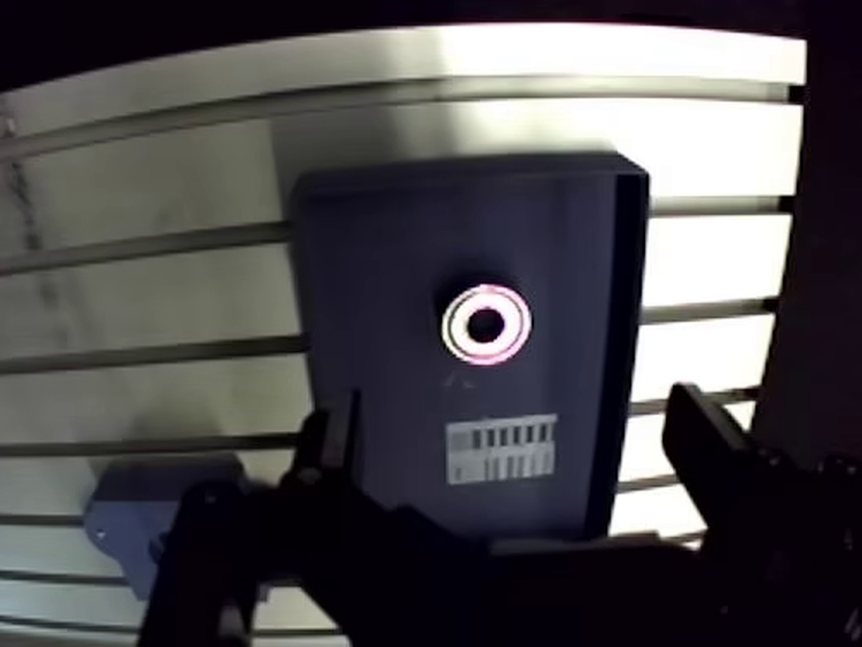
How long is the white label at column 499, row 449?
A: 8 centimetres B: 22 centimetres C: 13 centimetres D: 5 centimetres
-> D: 5 centimetres
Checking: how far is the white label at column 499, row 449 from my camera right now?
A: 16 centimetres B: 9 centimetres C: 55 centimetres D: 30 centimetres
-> D: 30 centimetres
